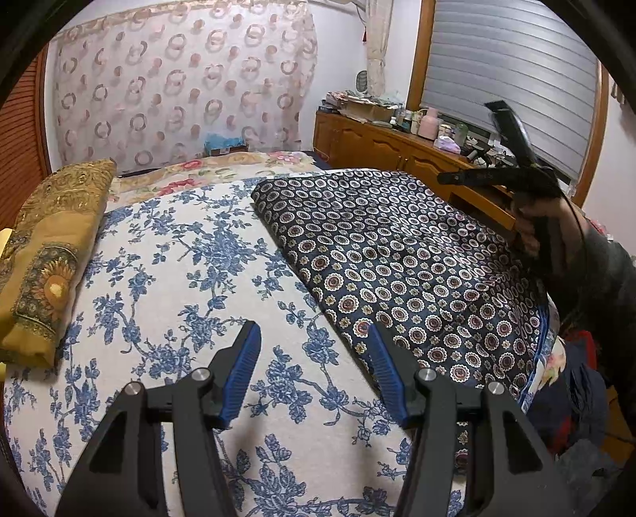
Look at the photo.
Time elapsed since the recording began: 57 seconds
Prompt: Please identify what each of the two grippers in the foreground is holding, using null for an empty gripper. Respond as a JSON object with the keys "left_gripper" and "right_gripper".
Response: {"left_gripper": null, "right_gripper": "dark patterned fabric"}

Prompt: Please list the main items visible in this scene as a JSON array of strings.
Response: ["bed", "floral bedspread", "dark patterned fabric", "yellow pillow", "curtain", "wooden cabinet", "pink bottle", "window blind", "two black grippers with blue pads", "person's hand"]

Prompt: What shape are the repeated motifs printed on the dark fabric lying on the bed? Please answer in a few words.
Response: Round, like small medallions

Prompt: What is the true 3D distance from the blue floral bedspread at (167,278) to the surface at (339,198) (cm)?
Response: 23.0

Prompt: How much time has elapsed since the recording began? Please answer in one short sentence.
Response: The elapsed time is 57 seconds.

